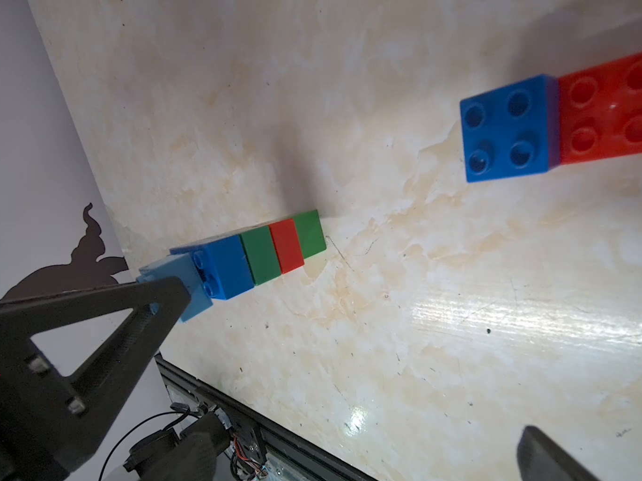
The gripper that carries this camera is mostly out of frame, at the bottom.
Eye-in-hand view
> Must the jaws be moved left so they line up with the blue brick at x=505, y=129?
no
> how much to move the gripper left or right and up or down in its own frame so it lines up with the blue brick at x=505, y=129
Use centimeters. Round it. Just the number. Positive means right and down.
5, -8
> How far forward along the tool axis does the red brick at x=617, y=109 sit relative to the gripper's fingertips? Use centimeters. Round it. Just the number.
7
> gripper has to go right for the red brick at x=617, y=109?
yes
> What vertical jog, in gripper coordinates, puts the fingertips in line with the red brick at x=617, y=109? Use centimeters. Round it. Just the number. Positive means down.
-9
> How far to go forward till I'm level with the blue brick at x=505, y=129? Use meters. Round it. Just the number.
0.07
